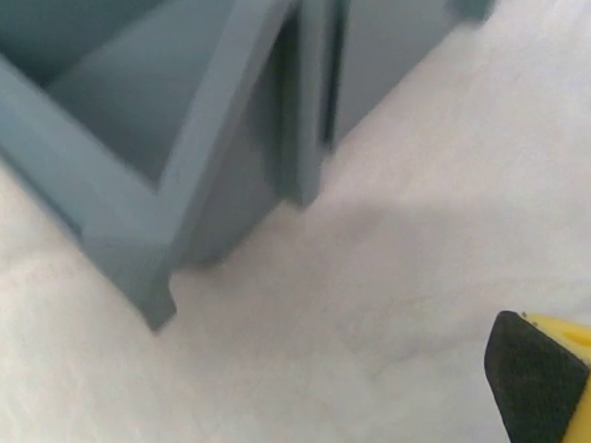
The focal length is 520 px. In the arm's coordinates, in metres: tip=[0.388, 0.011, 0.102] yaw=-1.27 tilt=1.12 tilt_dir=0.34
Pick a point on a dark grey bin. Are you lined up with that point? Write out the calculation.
Dark grey bin: pixel (167, 13)
Where the gripper would land if it went straight down: (254, 434)
Offset right in the picture ≈ -0.040 m
Offset up in the picture ≈ 0.207 m
Picture right, in the arm's axes = (cos(yaw), sin(yaw)) = (cos(-1.27), sin(-1.27)) = (0.296, -0.955)
Picture up, in the arm's axes = (-sin(yaw), cos(yaw)) = (0.955, 0.296)
Move = offset right · picture right + offset up · picture up = -0.040 · (0.296, -0.955) + 0.207 · (0.955, 0.296) = (0.186, 0.099) m
Target = tip + move = (0.388, 0.011) + (0.186, 0.099) = (0.574, 0.110) m
Length of the move = √(0.186² + 0.099²) = 0.211 m
Lined up (within 0.02 m)? 0.211 ≥ 0.02, so no
